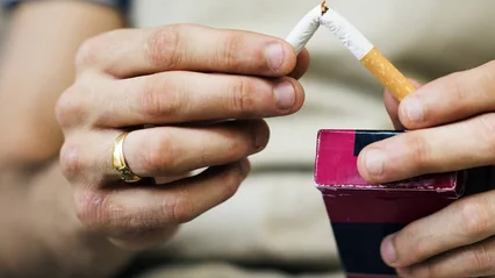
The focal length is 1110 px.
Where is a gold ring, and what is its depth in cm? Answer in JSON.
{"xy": [122, 162], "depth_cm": 45.2}
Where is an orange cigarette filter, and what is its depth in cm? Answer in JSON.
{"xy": [387, 75], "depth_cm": 44.6}
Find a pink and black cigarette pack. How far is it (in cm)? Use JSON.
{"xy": [381, 209], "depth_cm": 45.9}
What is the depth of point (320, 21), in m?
0.44
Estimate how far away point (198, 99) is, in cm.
44.0
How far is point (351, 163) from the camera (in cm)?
43.6
